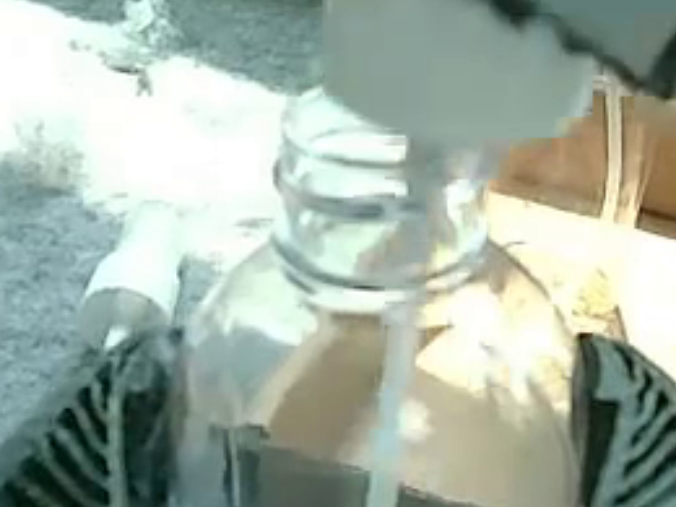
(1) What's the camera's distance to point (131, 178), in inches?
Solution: I'd estimate 14 in.
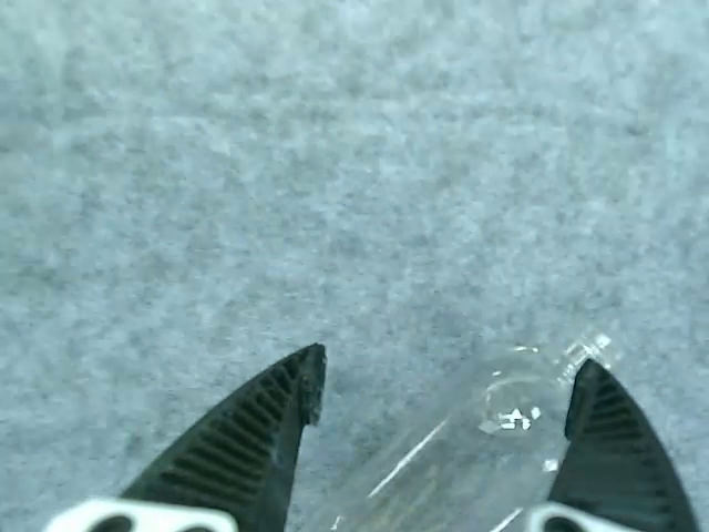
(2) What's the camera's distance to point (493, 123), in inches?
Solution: I'd estimate 5 in.
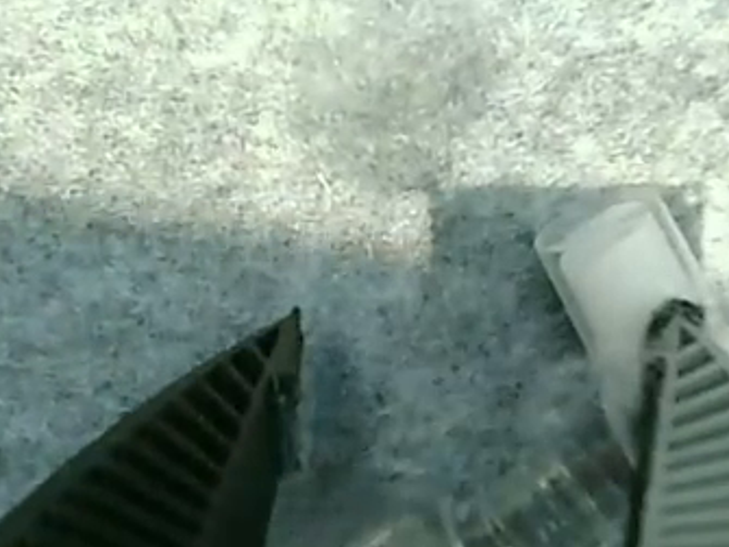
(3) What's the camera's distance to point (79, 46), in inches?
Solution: I'd estimate 5 in.
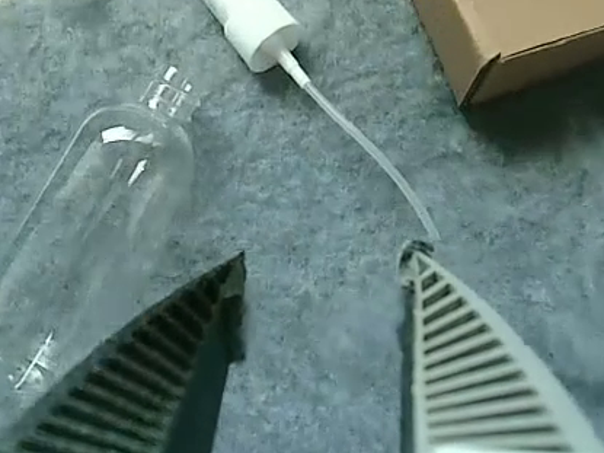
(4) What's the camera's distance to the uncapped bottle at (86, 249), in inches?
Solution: I'd estimate 9 in.
